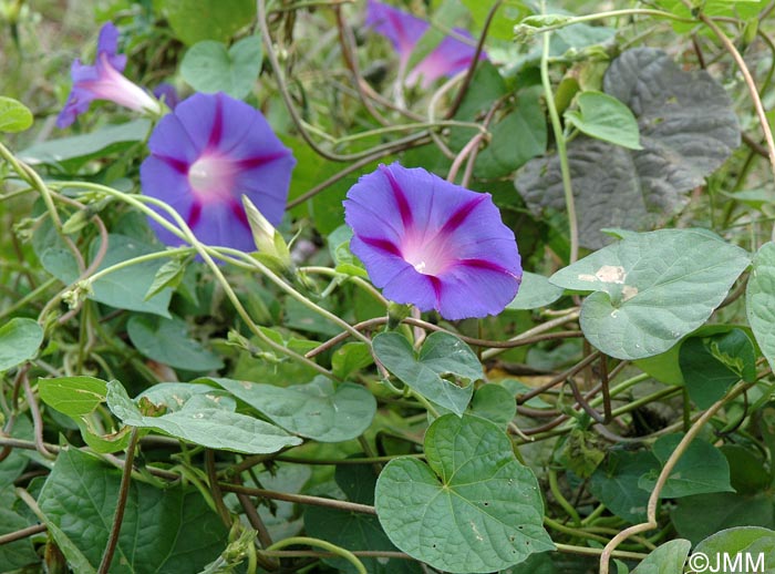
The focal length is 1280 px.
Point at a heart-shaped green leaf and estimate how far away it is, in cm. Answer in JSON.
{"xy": [651, 289], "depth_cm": 38.1}
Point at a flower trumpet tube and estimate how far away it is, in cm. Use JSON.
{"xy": [433, 243], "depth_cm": 40.5}
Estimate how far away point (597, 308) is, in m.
0.380
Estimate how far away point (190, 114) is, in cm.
48.7
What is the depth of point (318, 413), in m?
0.403
